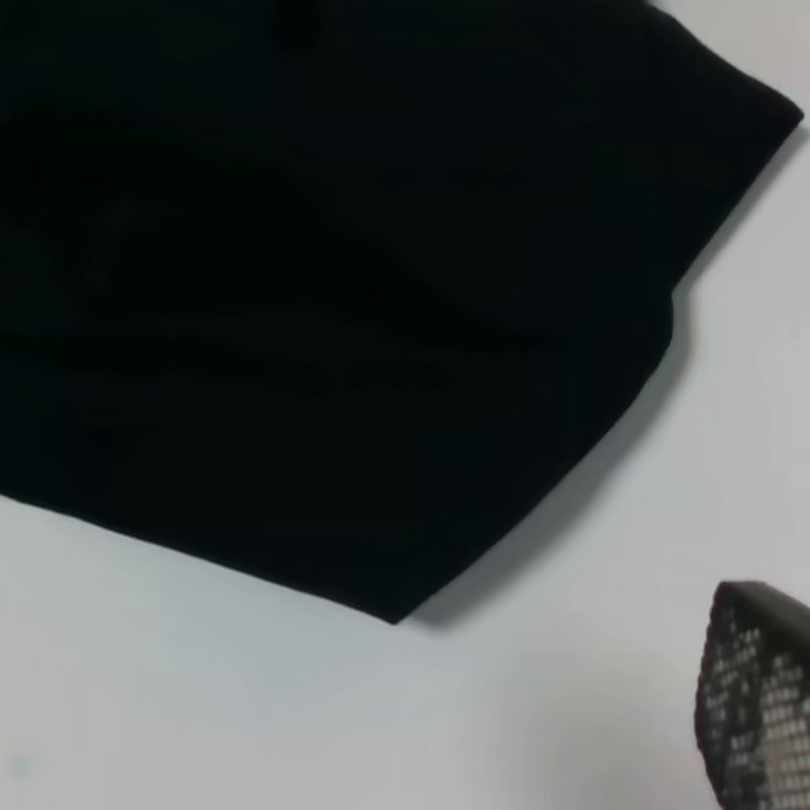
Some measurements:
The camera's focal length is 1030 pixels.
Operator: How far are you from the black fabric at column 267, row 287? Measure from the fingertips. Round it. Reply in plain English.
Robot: Approximately 20 cm.
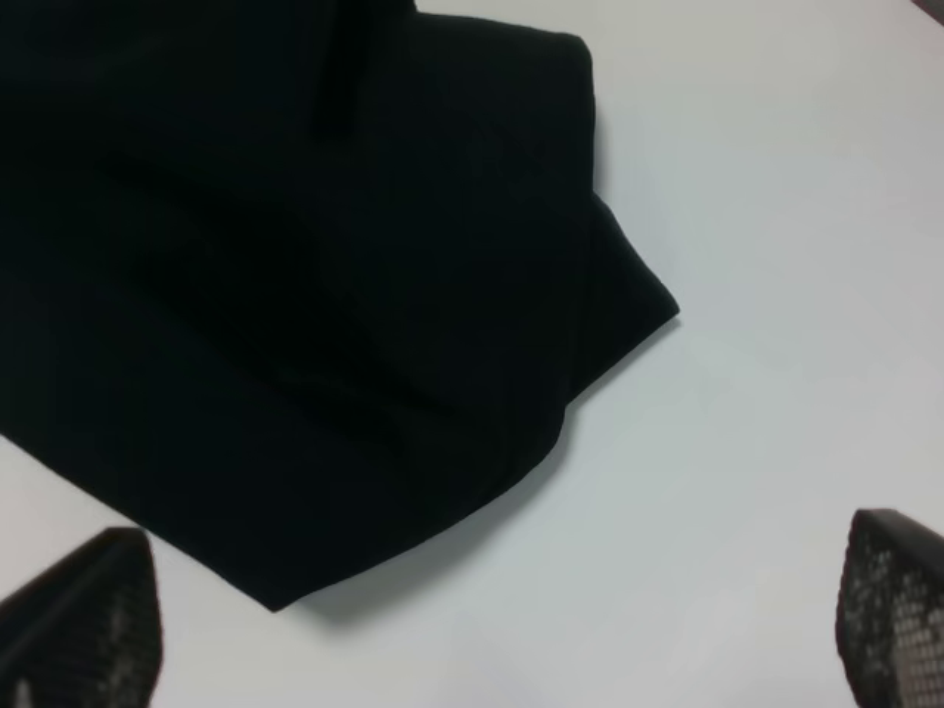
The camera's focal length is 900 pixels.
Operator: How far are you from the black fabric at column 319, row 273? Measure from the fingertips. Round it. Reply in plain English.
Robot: Approximately 20 cm.
